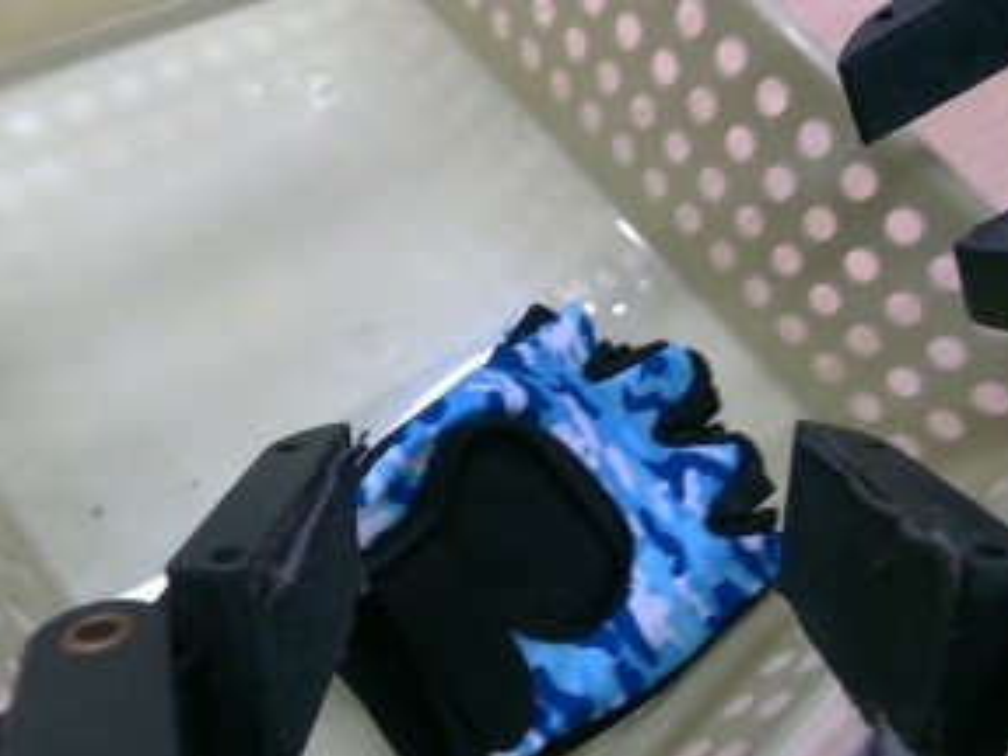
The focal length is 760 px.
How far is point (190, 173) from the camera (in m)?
0.22
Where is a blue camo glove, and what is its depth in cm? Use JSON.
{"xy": [572, 544], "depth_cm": 17.4}
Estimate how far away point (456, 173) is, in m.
0.24
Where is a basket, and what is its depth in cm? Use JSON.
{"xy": [166, 222], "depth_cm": 21.2}
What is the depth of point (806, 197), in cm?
19.1
